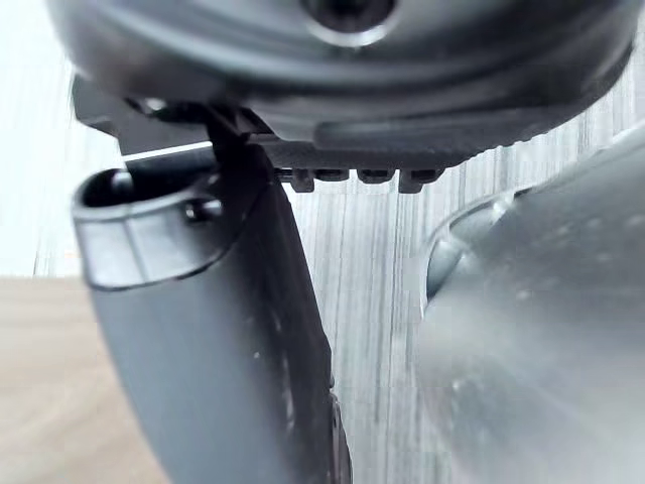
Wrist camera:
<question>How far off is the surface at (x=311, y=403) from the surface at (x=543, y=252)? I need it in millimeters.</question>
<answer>116 mm</answer>
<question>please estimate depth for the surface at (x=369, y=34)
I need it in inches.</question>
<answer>1.6 in</answer>
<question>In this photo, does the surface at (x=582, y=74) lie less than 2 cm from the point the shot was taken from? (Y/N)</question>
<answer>N</answer>
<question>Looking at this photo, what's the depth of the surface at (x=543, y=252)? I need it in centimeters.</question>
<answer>12.9 cm</answer>
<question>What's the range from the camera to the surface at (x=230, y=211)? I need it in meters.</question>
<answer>0.050 m</answer>
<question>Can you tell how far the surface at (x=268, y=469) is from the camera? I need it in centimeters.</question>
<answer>6.2 cm</answer>
